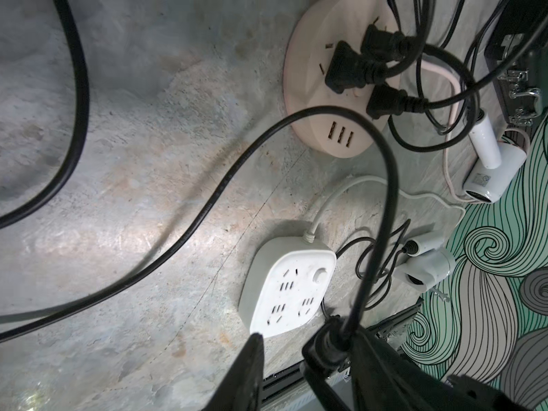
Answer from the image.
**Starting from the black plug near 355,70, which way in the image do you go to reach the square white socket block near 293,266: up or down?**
down

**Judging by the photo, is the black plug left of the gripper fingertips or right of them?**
right

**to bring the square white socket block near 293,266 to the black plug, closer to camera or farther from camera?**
closer

